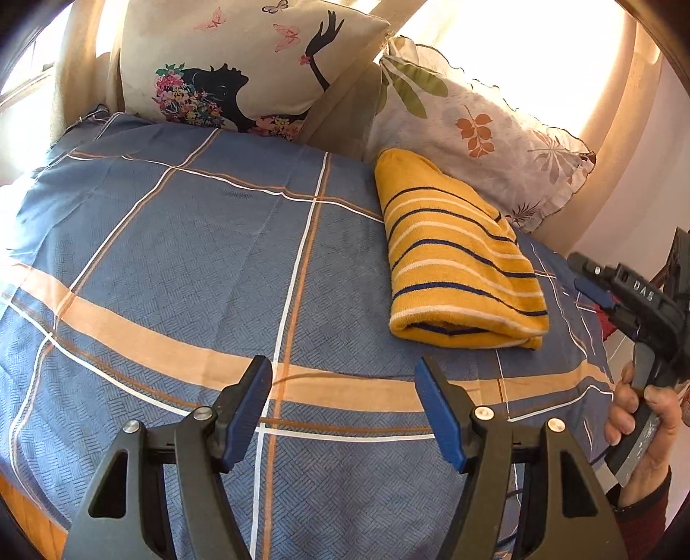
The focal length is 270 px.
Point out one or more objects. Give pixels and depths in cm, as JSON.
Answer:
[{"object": "blue plaid bedspread", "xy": [181, 259], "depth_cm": 18.6}]

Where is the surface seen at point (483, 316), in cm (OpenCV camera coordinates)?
(11.6, 2.3, 19.9)

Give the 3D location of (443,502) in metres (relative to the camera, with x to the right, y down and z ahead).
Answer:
(0.068, 0.145, 0.126)

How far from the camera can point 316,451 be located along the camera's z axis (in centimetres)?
13.4

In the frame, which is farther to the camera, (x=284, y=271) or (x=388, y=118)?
(x=388, y=118)

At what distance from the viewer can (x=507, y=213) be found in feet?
1.56

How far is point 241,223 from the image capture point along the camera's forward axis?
9.06 inches

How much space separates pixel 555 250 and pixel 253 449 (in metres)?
0.80

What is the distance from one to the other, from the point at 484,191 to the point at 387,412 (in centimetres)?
44.0

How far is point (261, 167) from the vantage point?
29.6cm

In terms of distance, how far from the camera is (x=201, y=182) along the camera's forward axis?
247 millimetres

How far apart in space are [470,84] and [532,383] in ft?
1.47

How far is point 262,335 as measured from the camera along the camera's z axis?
172 mm

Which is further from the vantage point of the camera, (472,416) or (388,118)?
(388,118)

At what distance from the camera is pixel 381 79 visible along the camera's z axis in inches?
11.93

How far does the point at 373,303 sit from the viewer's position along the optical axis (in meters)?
0.23

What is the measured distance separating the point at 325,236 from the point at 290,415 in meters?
0.17

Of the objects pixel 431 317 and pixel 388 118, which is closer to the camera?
pixel 431 317
